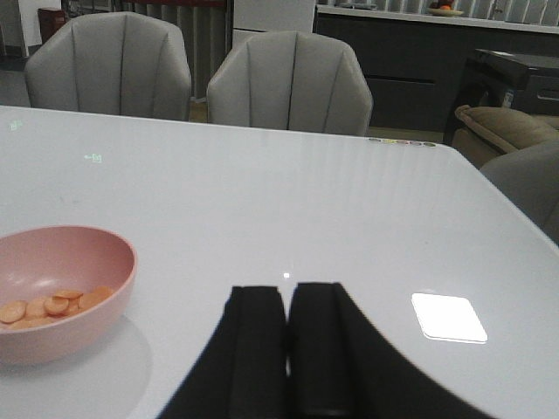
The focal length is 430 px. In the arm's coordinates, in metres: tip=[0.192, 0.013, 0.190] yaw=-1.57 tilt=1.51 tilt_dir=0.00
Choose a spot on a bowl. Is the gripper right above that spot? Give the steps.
Bowl: pixel (45, 261)
Going straight down, the gripper lands at: (288, 317)
Offset right in the image: about -0.201 m
Offset up in the image: about 0.227 m
Image right, in the arm's axes = (cos(yaw), sin(yaw)) = (cos(-1.57), sin(-1.57)) = (0.001, -1.000)
Image up, in the arm's axes = (-sin(yaw), cos(yaw)) = (1.000, 0.001)
Move = offset right * image right + offset up * image up = -0.201 * (0.001, -1.000) + 0.227 * (1.000, 0.001) = (0.227, 0.201) m
Target = tip + move = (0.192, 0.013) + (0.227, 0.201) = (0.419, 0.214) m
Distance to move = sqrt(0.227^2 + 0.201^2) = 0.303 m
Lined up (within 0.02 m)? 0.303 >= 0.02, so no
